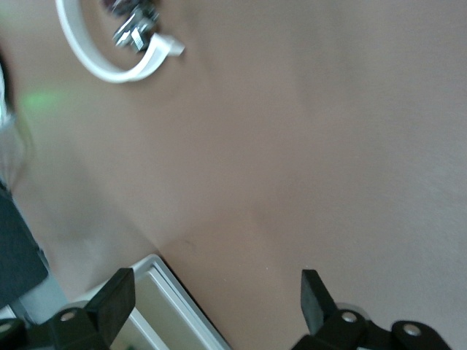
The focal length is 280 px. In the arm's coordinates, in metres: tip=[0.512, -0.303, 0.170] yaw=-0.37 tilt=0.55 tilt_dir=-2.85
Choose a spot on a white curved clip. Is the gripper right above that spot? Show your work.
White curved clip: at (163, 47)
Spot straight below the gripper: (295, 175)
Error right in the picture ≈ -0.148 m
Error up in the picture ≈ 0.132 m
Picture right, in the arm's axes = (cos(yaw), sin(yaw)) = (cos(-0.37), sin(-0.37)) = (0.932, -0.362)
Picture up, in the arm's axes = (-sin(yaw), cos(yaw)) = (0.362, 0.932)
Move = error right * picture right + error up * picture up = -0.148 * (0.932, -0.362) + 0.132 * (0.362, 0.932) = (-0.090, 0.177) m
Goal = tip + move = (0.512, -0.303) + (-0.090, 0.177) = (0.422, -0.126) m
Distance to move = sqrt((-0.090)^2 + 0.177^2) = 0.199 m
Lined up (within 0.02 m)? 0.199 >= 0.02, so no
